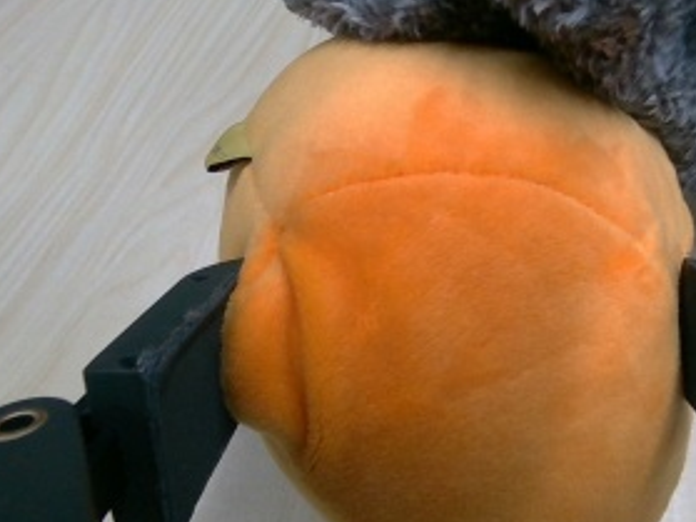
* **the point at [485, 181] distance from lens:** 7 cm.
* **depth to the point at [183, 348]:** 7 cm.
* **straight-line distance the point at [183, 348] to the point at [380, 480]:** 3 cm.
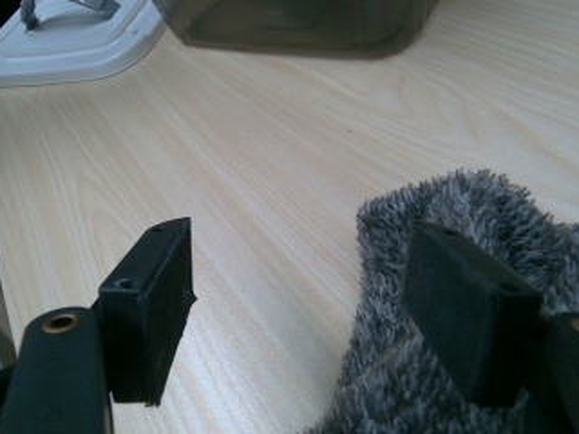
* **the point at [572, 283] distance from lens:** 12 cm.
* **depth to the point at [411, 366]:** 10 cm.
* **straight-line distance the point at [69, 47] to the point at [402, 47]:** 29 cm.
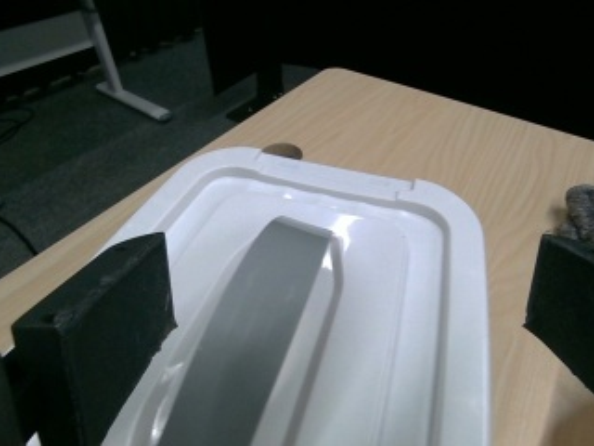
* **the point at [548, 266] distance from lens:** 9 cm.
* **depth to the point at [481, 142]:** 49 cm.
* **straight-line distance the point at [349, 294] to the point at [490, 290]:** 21 cm.
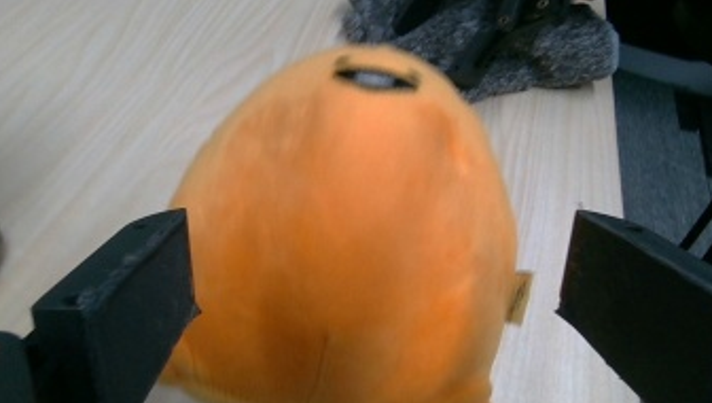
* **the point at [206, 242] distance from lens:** 13 cm.
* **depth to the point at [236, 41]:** 33 cm.
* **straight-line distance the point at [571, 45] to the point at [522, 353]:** 20 cm.
